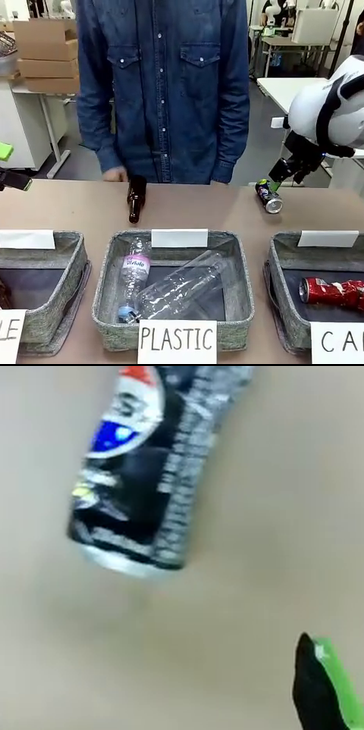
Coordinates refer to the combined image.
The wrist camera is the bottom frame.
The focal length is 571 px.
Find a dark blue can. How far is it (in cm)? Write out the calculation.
Position in the image: (164, 429)
Edges: (108, 408), (214, 446)
Apparent size = sqrt((214 - 108)^2 + (446 - 408)^2) = 113 px
True size: about 4.2 cm
Depth = focal length * true size / apparent size = 571 * 4.2 / 113 = 21.2 cm
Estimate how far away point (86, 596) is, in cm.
26.3
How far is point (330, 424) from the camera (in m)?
0.24
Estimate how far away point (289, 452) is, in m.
0.25
